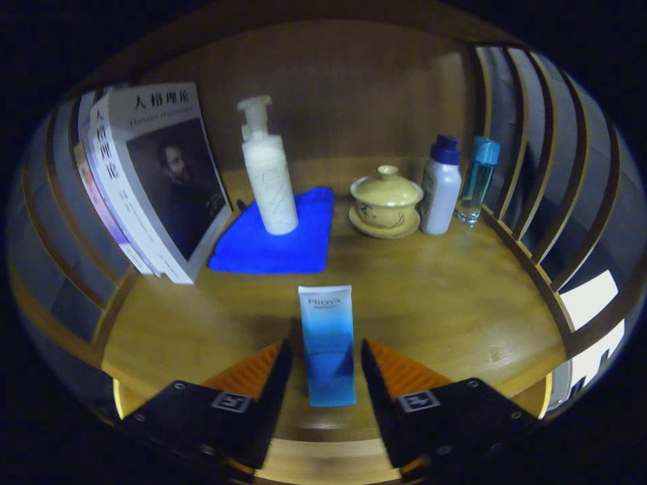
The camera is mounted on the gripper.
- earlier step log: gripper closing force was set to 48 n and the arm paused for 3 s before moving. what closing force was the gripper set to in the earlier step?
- the gripper closing force was set to 48 n.
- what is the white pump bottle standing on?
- a folded blue cloth
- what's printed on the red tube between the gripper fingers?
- the tube is actually blue and white, not red, and it says proya near the top.
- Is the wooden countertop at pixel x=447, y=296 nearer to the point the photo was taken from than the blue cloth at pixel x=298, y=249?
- yes
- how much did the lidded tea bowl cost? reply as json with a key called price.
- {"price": "can't tell from the photo"}
